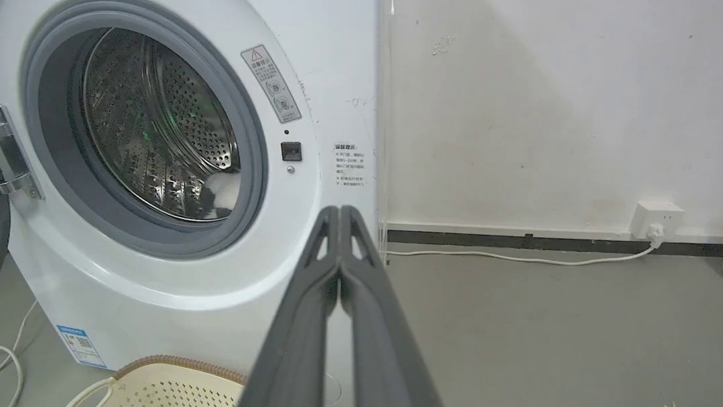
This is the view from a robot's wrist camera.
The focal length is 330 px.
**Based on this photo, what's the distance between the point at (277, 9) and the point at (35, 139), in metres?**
Roughly 0.388 metres in a straight line.

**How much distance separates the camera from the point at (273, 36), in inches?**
About 11.6 inches.

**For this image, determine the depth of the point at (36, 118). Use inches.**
Around 14.9 inches.

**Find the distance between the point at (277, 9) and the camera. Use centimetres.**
Maybe 28.1 centimetres.

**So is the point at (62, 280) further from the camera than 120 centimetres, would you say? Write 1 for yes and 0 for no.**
0

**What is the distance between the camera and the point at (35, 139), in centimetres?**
Approximately 39.2 centimetres.

